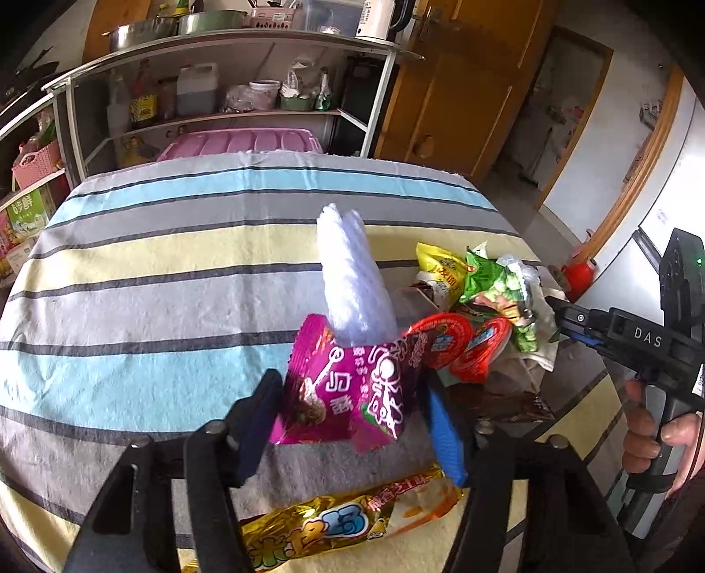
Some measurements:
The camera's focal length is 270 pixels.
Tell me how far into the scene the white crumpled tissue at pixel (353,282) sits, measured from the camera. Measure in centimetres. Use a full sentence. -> The depth of the white crumpled tissue at pixel (353,282) is 13.4 cm.
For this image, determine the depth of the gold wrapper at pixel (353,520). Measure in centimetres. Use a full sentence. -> The camera sees the gold wrapper at pixel (353,520) at a depth of 8.0 cm.
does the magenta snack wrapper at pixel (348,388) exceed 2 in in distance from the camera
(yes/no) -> Yes.
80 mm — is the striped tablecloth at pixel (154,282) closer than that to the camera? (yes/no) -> No.
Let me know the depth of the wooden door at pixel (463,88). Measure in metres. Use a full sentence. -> In this image, the depth of the wooden door at pixel (463,88) is roughly 0.832 m.
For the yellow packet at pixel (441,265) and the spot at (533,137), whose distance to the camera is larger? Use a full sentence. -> In terms of distance to the camera, between the yellow packet at pixel (441,265) and the spot at (533,137) the larger belongs to the spot at (533,137).
